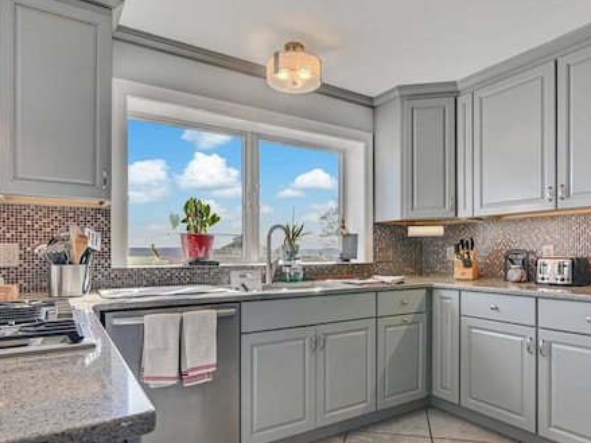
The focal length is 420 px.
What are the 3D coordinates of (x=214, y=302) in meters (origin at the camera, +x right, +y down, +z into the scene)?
(-0.39, 0.40, 2.03)

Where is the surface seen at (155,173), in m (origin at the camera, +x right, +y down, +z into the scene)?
(-0.88, -0.30, 2.71)

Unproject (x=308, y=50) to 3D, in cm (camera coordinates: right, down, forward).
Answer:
(9, -105, 264)

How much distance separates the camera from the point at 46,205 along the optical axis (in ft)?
7.25

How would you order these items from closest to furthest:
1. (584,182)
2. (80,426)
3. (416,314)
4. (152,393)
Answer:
(80,426) < (152,393) < (584,182) < (416,314)

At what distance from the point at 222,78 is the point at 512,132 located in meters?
1.90

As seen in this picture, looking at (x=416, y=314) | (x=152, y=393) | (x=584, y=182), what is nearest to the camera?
(x=152, y=393)

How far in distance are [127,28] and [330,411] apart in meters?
2.44

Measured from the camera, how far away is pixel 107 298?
6.28 feet

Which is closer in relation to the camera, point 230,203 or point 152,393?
point 152,393

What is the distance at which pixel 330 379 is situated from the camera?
2354 mm

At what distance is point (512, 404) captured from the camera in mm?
2258

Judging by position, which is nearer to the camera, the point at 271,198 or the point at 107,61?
the point at 107,61

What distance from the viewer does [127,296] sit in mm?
1967

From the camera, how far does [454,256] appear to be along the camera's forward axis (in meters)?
3.18

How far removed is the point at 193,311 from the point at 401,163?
1971mm

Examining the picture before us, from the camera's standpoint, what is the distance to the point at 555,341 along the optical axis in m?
2.08

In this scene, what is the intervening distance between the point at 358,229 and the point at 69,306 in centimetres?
231

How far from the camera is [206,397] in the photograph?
6.48 ft

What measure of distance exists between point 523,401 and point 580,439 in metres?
0.31

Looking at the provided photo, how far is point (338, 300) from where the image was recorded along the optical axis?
7.91 feet

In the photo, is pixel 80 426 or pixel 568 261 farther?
pixel 568 261

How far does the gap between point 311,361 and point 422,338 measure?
0.89 metres
